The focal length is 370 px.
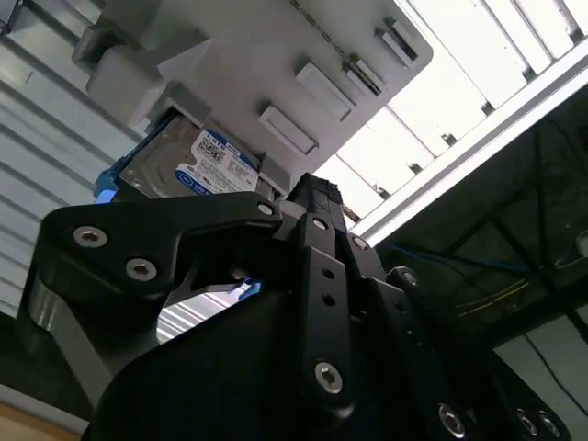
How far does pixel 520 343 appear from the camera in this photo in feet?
4.965

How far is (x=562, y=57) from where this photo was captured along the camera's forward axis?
0.973ft

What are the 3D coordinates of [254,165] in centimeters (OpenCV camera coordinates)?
(-3.4, -4.7, 32.1)

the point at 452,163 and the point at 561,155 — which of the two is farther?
the point at 561,155

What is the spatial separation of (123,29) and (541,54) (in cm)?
33.9

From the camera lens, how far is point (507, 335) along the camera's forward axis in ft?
5.008

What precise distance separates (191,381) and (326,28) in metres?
0.286

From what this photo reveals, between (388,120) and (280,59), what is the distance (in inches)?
4.33

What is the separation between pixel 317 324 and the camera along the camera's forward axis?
0.241 feet

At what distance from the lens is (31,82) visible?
317 millimetres

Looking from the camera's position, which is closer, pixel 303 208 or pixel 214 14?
pixel 303 208

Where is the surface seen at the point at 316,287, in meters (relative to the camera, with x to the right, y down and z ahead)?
(0.006, 0.016, 0.084)

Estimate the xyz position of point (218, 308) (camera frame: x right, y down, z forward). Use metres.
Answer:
(-0.094, 0.114, 0.464)

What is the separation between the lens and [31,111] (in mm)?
332

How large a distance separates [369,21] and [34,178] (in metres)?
0.353

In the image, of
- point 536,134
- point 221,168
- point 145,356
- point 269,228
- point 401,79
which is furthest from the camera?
point 536,134

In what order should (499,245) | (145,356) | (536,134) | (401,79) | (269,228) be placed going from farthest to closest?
(499,245)
(536,134)
(401,79)
(269,228)
(145,356)

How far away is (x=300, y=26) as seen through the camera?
282 millimetres

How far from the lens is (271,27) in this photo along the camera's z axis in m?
0.283

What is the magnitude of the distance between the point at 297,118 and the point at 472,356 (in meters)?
0.261

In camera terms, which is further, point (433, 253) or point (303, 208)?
point (433, 253)

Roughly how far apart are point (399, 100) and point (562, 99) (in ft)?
0.464

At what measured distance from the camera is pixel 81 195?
37.7cm
